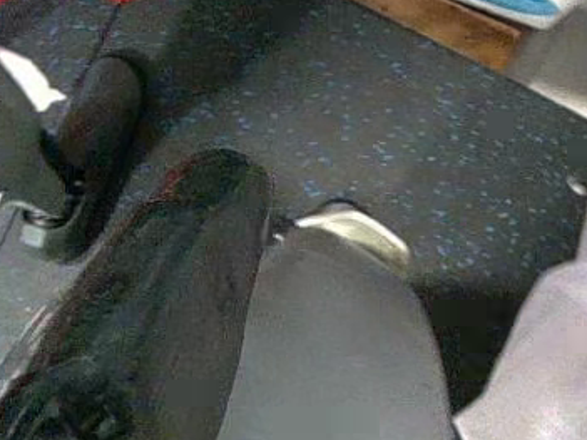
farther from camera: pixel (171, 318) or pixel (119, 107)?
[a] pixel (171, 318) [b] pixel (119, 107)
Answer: [b] pixel (119, 107)
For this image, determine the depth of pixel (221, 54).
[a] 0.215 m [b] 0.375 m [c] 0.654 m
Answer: [c] 0.654 m
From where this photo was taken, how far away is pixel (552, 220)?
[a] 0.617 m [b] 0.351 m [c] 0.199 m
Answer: [a] 0.617 m
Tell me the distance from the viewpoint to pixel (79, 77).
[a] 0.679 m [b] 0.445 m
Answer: [a] 0.679 m
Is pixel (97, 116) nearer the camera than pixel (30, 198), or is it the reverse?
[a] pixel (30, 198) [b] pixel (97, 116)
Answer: [a] pixel (30, 198)
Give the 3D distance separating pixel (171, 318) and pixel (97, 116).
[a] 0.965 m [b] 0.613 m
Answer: [b] 0.613 m
